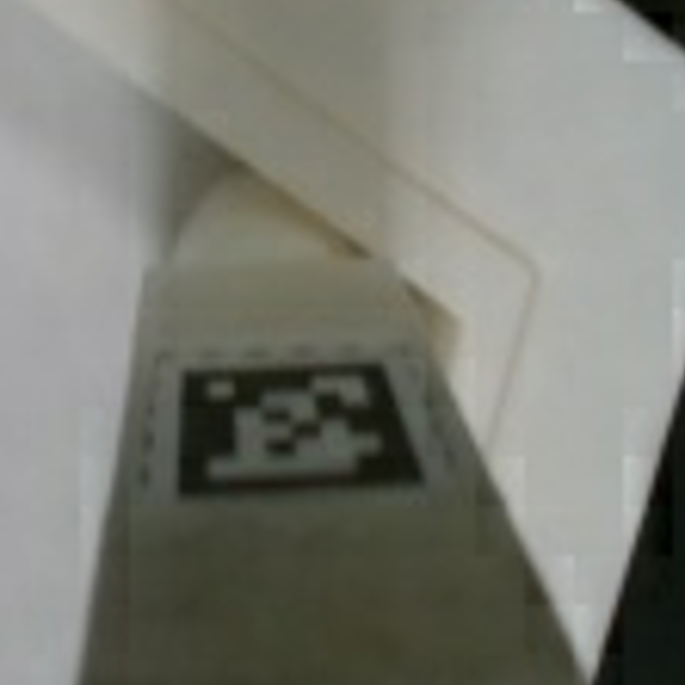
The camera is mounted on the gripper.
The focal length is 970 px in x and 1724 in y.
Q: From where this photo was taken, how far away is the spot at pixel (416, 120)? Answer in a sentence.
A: The spot at pixel (416, 120) has a depth from the camera of 11.9 cm.
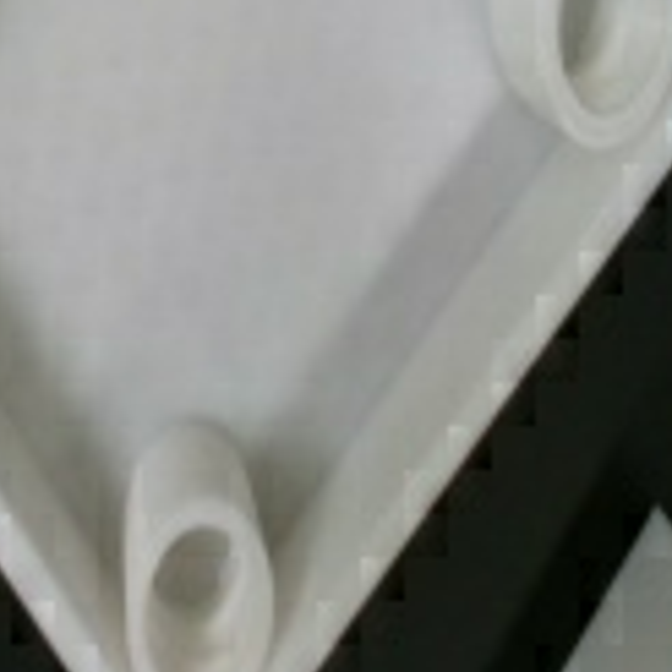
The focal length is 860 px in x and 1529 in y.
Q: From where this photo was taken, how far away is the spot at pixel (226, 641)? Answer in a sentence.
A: The spot at pixel (226, 641) has a depth from the camera of 19.6 cm.
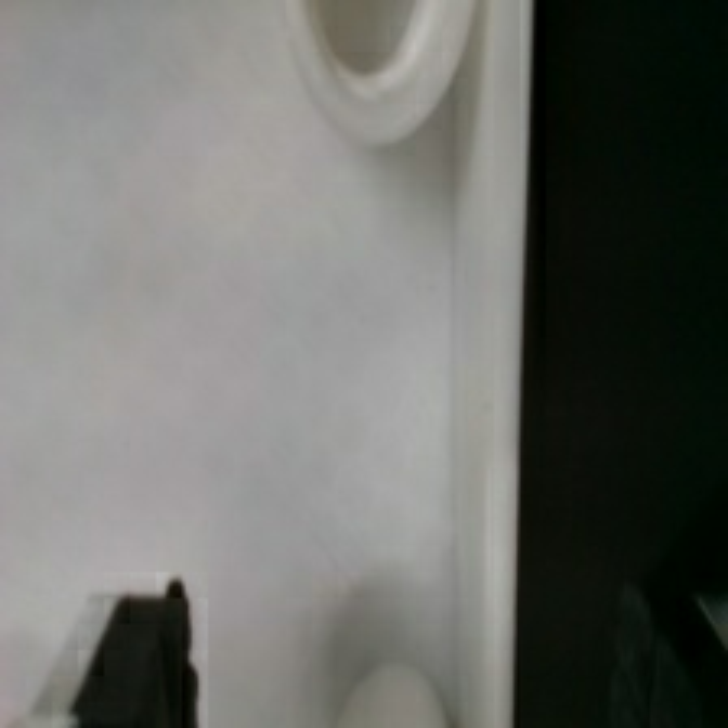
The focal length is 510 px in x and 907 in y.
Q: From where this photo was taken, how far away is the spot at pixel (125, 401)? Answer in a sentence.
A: The spot at pixel (125, 401) has a depth from the camera of 11.5 cm.
